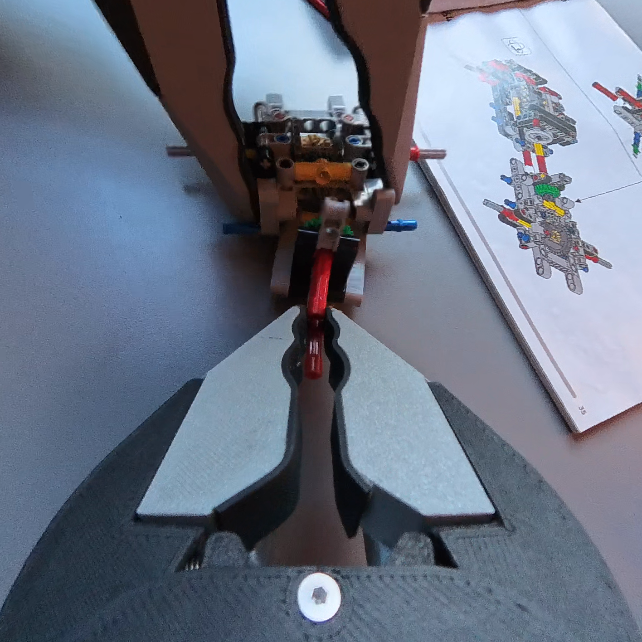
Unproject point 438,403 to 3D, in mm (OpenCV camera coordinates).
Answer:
(29, 21, 88)

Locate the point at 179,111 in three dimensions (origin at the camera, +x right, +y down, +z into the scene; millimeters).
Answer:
(-49, -71, 131)

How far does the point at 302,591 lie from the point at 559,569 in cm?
4.0

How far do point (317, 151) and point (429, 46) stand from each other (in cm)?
13.5

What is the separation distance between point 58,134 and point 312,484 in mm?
205

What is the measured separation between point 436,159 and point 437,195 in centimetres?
1.7

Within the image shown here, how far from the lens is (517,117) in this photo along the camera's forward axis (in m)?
0.23

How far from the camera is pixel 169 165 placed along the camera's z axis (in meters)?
0.19

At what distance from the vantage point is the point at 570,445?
0.520 ft

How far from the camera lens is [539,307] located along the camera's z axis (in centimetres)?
18.0

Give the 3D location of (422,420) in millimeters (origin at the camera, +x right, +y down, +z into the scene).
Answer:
(23, 23, 83)

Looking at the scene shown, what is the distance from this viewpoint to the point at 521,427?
0.522 feet

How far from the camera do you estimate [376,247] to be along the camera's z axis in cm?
18.5

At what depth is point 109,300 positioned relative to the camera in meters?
0.16

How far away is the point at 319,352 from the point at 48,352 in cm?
11.0

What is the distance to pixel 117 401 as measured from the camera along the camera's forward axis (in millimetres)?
142

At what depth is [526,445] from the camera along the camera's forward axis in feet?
0.51
